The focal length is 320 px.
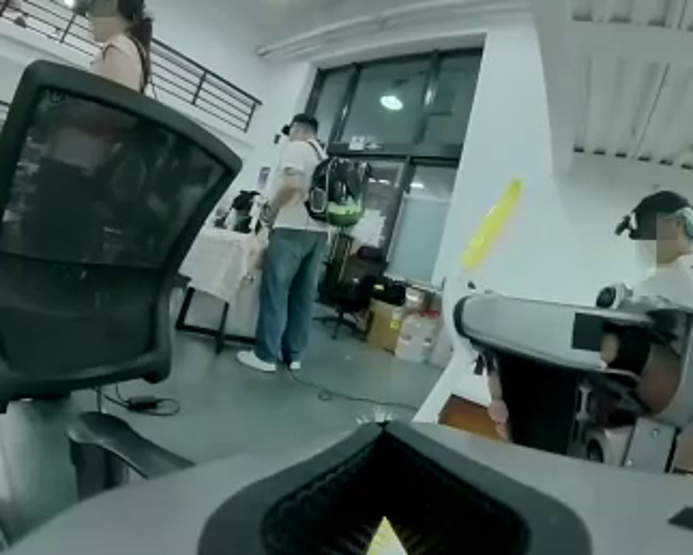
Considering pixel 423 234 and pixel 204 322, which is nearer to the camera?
pixel 204 322

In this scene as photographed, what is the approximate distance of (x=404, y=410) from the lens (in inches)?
74.66

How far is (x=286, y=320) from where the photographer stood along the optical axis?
2.065m

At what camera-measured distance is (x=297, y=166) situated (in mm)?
1873

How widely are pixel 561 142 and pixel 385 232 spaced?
260.9cm

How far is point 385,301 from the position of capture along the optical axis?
11.497 feet

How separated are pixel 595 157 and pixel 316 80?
199.18 inches

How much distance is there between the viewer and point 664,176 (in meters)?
2.404

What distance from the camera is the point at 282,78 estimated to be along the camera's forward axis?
5869mm

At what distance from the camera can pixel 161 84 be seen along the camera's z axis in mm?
4570

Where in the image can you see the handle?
(492, 221)

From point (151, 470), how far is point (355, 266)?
3712mm

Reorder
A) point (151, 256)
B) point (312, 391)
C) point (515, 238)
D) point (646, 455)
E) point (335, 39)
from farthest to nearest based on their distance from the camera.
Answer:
point (335, 39), point (515, 238), point (312, 391), point (151, 256), point (646, 455)

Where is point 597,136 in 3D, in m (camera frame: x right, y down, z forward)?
(2.445, -1.397, 2.489)

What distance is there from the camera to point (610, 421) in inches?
5.86

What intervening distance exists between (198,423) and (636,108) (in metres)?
3.635

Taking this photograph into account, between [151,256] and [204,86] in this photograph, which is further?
[204,86]

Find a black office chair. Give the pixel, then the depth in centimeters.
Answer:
[89, 243], 53.7 centimeters

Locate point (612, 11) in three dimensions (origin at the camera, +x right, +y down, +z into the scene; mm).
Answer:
(1495, -1534, 1166)
